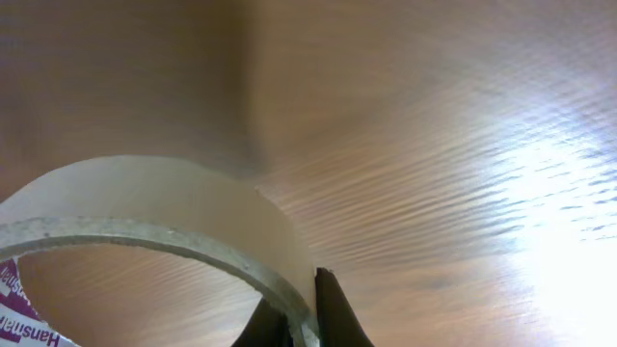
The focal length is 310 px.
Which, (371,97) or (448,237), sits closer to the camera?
(371,97)

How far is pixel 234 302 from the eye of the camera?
16.0cm

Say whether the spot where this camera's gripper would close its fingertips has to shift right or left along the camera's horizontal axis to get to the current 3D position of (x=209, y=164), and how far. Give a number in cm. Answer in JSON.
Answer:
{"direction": "left", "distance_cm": 3.7}

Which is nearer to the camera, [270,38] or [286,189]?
[270,38]

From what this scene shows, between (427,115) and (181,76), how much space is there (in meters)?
0.082

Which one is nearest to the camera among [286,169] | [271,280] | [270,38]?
[271,280]

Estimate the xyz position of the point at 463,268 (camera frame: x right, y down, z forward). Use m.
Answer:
(0.064, 0.039, 0.127)

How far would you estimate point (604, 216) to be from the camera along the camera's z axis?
107mm

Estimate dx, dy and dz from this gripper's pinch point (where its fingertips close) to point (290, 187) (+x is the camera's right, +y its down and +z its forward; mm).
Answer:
(-6, -29, 25)

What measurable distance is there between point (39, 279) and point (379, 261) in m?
0.190

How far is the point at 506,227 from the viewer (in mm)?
115

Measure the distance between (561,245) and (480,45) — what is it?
0.082 meters

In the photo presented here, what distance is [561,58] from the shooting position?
0.086m

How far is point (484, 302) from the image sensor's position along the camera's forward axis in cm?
13.5

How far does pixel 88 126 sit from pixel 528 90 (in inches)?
6.00

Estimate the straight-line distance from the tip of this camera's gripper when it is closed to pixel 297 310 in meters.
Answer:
0.022

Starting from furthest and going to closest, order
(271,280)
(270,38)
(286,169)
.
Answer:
1. (286,169)
2. (270,38)
3. (271,280)

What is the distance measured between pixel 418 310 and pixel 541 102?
100 mm

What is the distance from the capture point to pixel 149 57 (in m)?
0.103

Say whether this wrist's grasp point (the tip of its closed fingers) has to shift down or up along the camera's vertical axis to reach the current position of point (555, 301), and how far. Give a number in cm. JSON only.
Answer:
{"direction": "down", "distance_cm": 1.9}

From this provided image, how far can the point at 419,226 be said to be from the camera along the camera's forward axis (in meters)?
0.120

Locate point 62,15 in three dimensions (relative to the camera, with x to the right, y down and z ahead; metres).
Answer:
(-0.079, -0.051, 0.100)

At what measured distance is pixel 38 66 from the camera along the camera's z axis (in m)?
0.110

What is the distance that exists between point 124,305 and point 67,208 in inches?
5.66

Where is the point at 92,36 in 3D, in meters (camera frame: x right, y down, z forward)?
(-0.070, -0.045, 0.102)

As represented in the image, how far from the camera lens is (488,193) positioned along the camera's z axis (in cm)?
10.9

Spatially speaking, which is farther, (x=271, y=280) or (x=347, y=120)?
(x=347, y=120)
